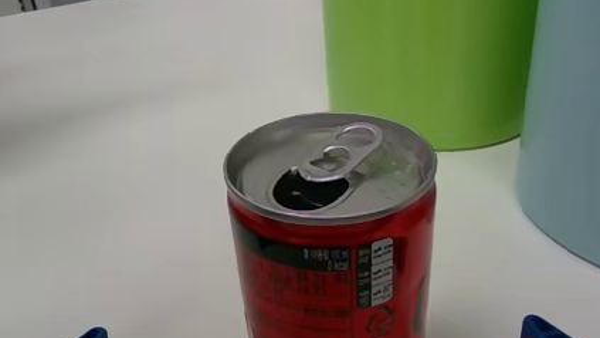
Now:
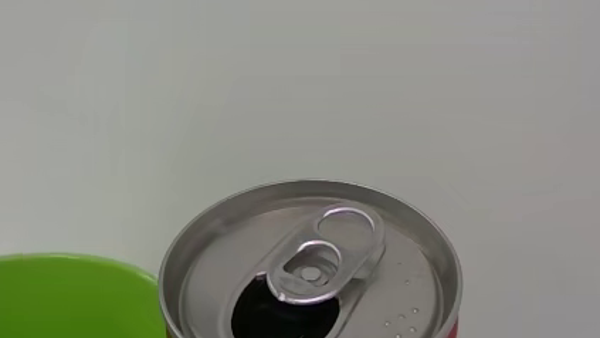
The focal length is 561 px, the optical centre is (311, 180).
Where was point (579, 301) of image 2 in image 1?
out of view
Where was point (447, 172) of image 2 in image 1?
out of view
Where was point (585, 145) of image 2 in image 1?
out of view
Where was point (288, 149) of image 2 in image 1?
out of view
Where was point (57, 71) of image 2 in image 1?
out of view
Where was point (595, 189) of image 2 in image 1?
out of view
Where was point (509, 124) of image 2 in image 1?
out of view
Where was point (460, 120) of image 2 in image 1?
out of view
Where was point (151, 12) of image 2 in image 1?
out of view
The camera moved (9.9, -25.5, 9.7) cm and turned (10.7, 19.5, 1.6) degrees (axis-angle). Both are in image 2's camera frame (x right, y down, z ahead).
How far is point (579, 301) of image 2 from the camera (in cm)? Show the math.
Same point in image 1: out of view, so can't triangulate
Depth by eye ~ 25.0 cm
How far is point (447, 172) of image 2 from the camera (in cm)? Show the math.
Same point in image 1: out of view, so can't triangulate
Depth by eye ~ 27.0 cm
